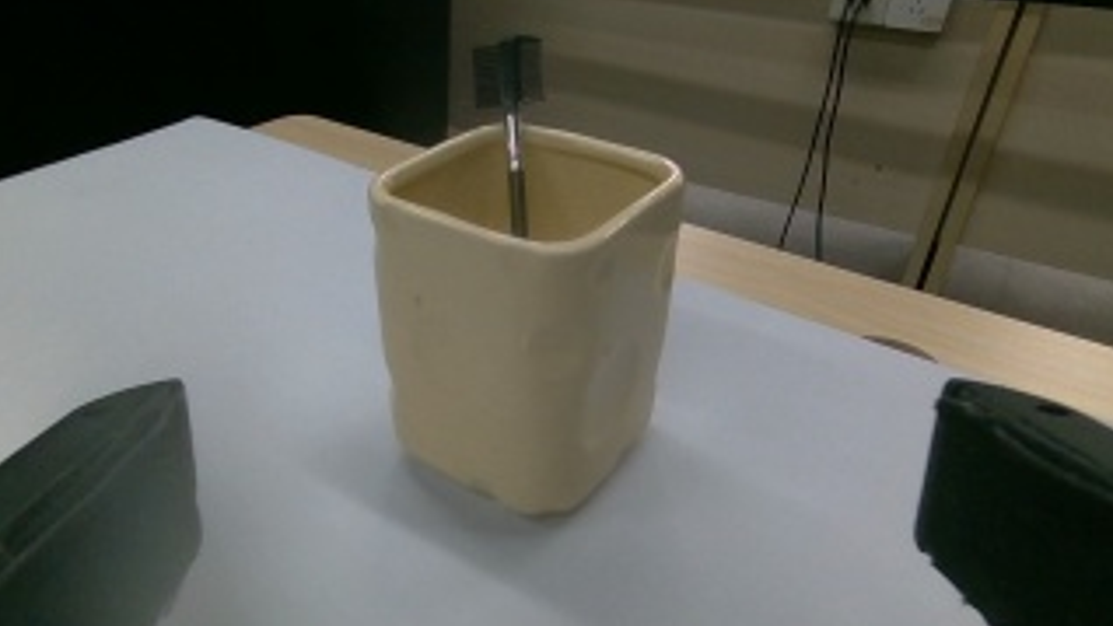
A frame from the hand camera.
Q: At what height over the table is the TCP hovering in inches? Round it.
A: 5 inches
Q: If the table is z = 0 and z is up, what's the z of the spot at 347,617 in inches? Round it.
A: 0 inches
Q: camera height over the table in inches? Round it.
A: 8 inches
